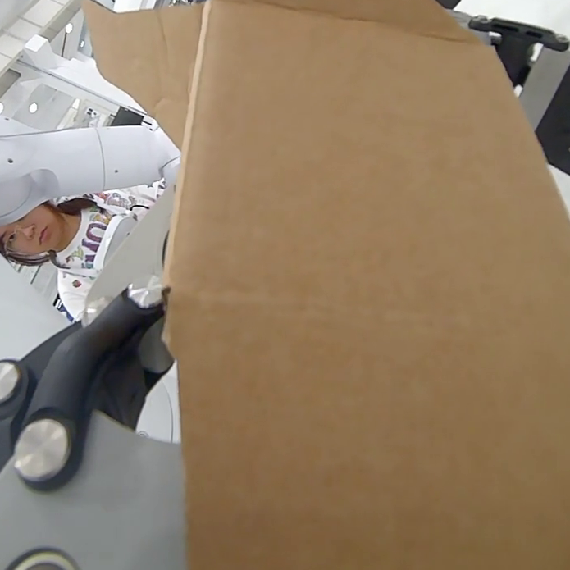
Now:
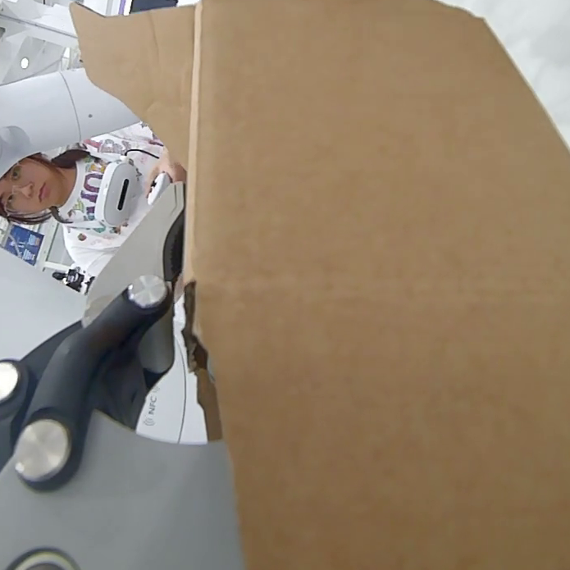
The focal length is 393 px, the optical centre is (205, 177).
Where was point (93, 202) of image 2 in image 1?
[93, 251]
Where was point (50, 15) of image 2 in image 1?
[66, 68]
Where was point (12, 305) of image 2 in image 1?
[29, 331]
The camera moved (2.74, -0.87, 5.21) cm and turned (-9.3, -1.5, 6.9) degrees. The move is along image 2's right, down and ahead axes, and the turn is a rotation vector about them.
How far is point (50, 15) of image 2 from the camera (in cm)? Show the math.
In image 1: (66, 68)
Lens distortion: small
Corrected for the turn = (66, 68) rotated by (9.3, 1.5, -6.9) degrees = (53, 15)
Disparity in x = 53 - 50 = 3 px, too small to triangulate
Depth ≈ 567.1 cm
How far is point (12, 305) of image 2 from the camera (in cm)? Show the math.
In image 1: (29, 331)
Lens distortion: small
Corrected for the turn = (29, 331) rotated by (9.3, 1.5, -6.9) degrees = (65, 278)
Disparity in x = 65 - 12 = 53 px
Pixels from centre = 65 - 205 = -140 px
Depth = (focal length * move right - pixels from centre * move ahead) / disparity = (393 * 2.74 - (-140) * 5.21) / 53 = (1076.82 - (-729.4)) / 53 = 1806.22 / 53 = 34.1 cm
